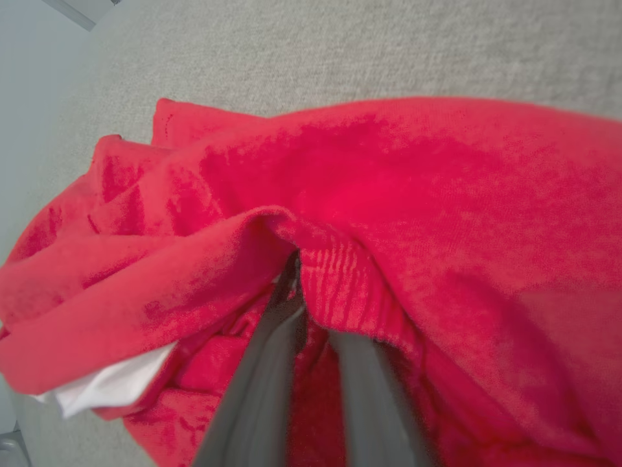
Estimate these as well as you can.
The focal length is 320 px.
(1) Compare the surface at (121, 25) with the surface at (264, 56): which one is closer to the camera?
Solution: surface at (264, 56)
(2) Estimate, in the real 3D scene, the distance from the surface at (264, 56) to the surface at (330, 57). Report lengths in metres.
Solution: 0.039
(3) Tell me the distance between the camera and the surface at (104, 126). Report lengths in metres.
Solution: 0.222
